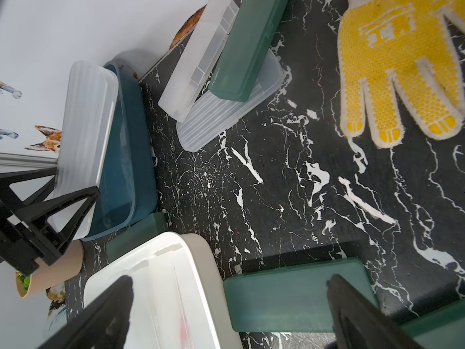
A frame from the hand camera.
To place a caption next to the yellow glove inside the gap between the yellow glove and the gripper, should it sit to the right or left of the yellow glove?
left
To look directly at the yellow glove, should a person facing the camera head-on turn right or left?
left
